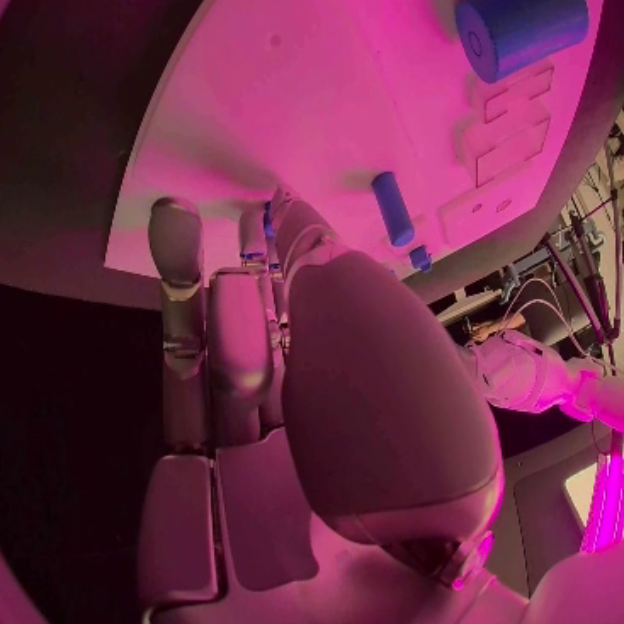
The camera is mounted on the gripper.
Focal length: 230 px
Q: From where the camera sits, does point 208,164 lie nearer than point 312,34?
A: No
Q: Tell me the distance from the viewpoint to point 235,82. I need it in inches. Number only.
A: 3.0
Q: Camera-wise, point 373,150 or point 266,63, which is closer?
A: point 266,63
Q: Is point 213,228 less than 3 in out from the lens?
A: No
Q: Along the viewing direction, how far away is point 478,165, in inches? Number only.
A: 4.7
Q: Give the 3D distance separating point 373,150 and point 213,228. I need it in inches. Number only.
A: 4.8
